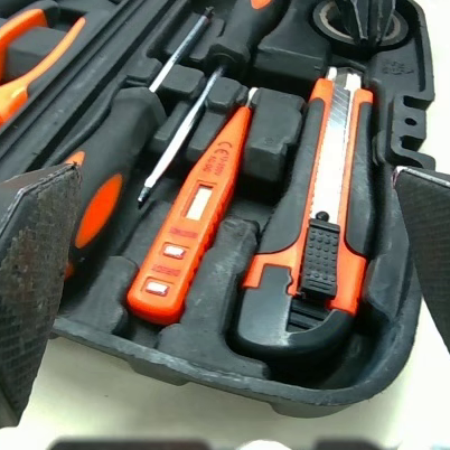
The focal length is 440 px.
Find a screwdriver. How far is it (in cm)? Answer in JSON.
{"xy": [157, 294], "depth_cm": 13.7}
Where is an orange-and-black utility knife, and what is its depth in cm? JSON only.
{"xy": [307, 262], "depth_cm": 14.4}
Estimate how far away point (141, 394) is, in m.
0.142
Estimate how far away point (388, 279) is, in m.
0.138
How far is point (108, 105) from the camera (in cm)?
18.7
